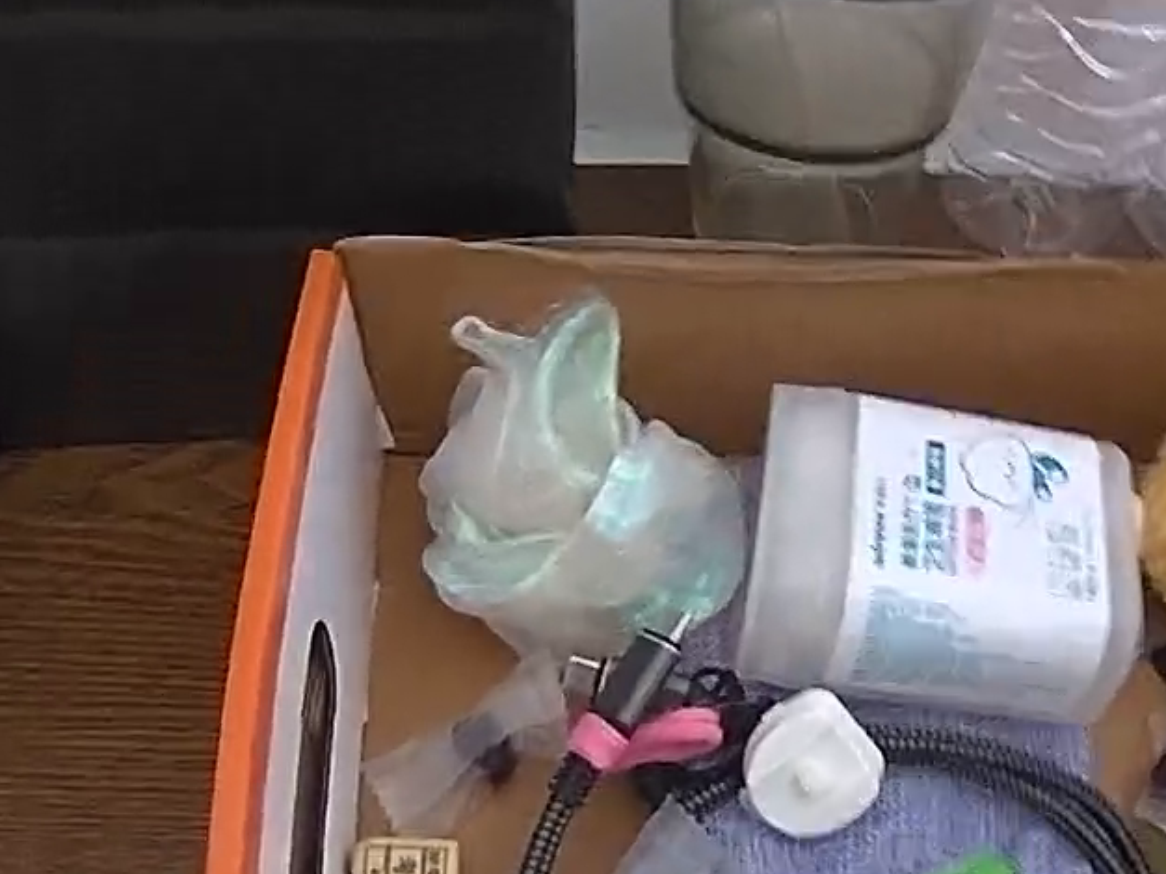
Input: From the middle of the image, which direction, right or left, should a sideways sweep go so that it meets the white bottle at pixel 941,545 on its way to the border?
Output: right
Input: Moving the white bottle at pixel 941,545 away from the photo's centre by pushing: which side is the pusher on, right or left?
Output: left
